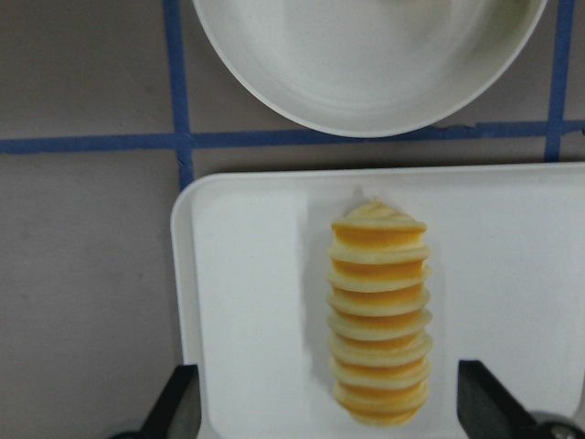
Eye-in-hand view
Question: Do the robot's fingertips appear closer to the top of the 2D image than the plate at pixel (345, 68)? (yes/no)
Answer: No.

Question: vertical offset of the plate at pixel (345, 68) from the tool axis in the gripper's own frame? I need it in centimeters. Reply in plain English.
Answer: The TCP, moving up or down in the gripper frame to center on the plate at pixel (345, 68), needs to go 13.7 cm up.

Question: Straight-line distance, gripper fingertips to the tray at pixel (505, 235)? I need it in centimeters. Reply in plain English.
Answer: Measured at the fingertips, my distance to the tray at pixel (505, 235) is 18.9 cm.

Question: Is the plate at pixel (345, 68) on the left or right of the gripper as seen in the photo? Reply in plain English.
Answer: For alignment with the plate at pixel (345, 68), the direction of travel is right.

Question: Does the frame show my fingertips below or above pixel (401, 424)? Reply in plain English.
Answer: The fingertips appear above pixel (401, 424) in the frame.

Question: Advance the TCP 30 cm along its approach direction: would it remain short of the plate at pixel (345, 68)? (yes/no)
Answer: no

